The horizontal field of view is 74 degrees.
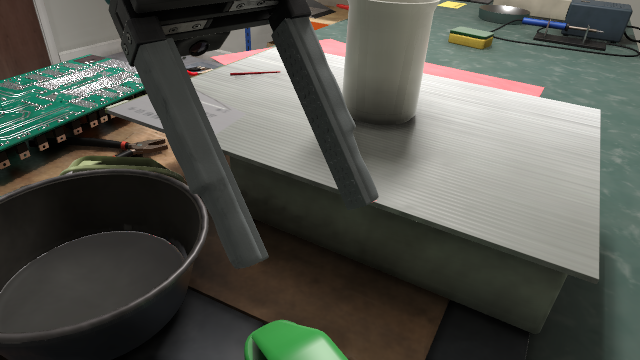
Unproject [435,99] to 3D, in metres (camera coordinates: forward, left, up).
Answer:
(0.450, -0.121, 0.085)

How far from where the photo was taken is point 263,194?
38.6 centimetres

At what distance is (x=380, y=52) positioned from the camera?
0.353 m

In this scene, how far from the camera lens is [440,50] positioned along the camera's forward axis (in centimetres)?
104.0

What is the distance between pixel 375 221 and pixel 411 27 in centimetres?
15.8

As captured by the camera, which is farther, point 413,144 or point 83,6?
point 83,6

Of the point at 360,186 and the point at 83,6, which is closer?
the point at 360,186

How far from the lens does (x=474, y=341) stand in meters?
0.307

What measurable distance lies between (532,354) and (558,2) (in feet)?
4.615

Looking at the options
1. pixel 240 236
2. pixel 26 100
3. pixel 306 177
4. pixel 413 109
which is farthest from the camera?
pixel 26 100

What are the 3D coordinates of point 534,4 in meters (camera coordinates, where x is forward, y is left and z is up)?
(1.413, -0.707, 0.579)

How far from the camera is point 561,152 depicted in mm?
360

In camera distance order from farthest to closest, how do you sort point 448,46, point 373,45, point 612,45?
point 612,45 > point 448,46 > point 373,45

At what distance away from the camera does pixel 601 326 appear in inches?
13.66

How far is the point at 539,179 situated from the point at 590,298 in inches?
5.34

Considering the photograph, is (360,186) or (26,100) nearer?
(360,186)

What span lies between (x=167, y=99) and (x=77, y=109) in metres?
0.406

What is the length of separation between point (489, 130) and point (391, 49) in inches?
4.76

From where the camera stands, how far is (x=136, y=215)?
14.53 inches

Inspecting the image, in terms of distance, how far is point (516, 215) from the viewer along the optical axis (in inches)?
11.01

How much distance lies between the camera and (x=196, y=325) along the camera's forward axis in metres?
0.308

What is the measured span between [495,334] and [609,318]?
118 mm

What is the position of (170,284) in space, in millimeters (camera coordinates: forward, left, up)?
(257, 90, -63)
